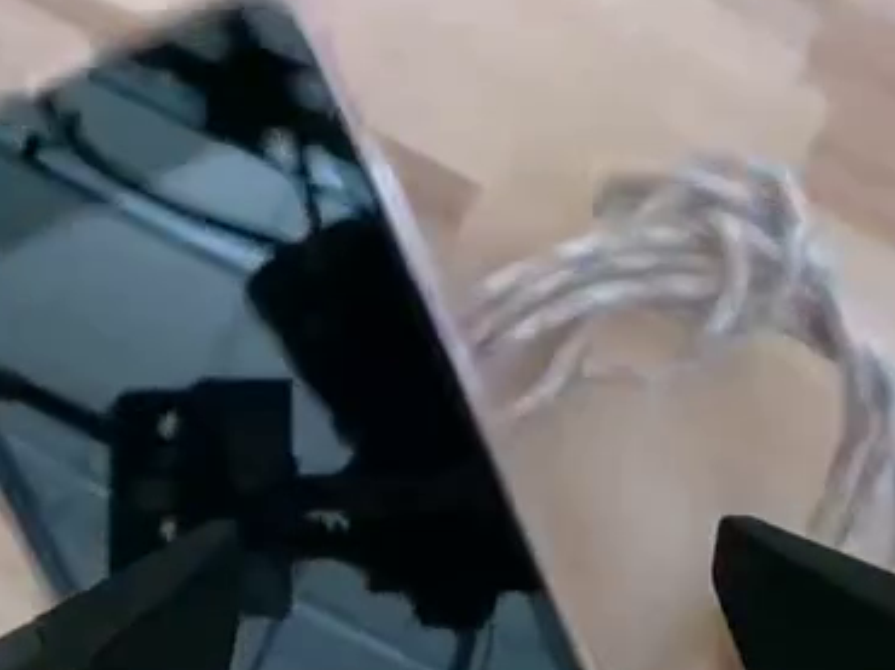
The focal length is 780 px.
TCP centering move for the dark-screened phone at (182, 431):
4 cm left, 1 cm up
